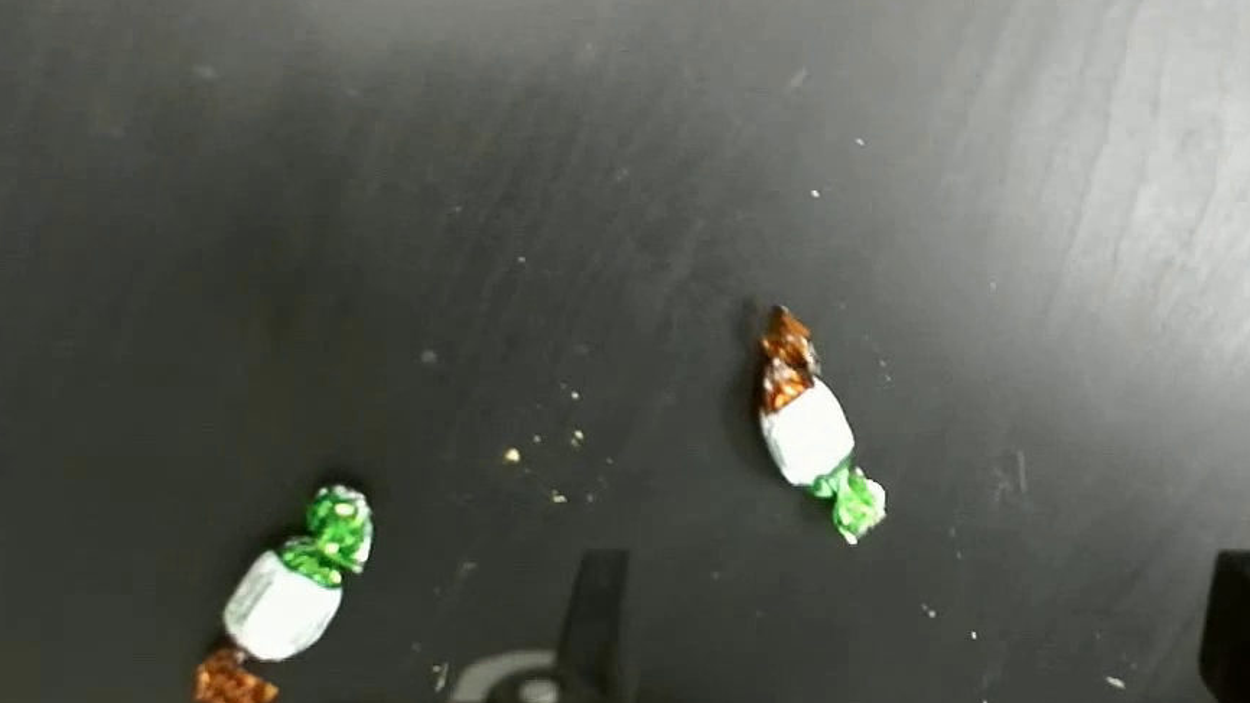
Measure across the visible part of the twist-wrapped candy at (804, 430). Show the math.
Real size ≈ 2.2 cm
Edge pixels: (769, 447), (843, 412)
Size in pixels = √((843 − 769)² + (447 − 412)²) = 82 px
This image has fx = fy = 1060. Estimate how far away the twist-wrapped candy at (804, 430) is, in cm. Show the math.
Distance = focal length × real size ÷ size in pixels = 1060 × 2.2 ÷ 82 = 28.4 cm
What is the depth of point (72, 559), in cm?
23.8
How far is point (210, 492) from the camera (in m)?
0.242
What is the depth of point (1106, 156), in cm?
27.9
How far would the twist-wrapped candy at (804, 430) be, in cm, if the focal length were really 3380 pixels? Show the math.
Distance = focal length × real size ÷ size in pixels = 3380 × 2.2 ÷ 82 = 90.7 cm
